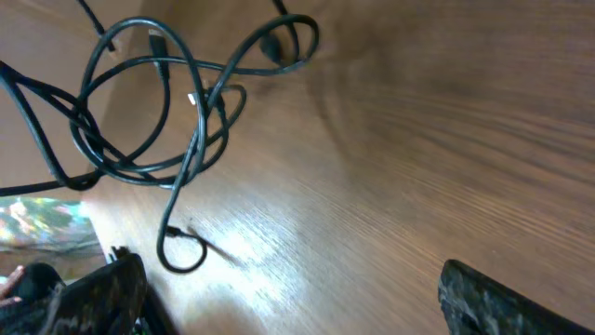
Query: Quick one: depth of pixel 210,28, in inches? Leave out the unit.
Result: 18.1
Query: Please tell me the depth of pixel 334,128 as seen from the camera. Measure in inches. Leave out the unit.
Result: 10.6
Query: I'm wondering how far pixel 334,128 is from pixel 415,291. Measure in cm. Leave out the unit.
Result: 14.3
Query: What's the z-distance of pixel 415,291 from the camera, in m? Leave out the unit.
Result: 0.200
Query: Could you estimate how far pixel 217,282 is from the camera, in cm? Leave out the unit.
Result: 33.8
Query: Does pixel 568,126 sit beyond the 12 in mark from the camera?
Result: no
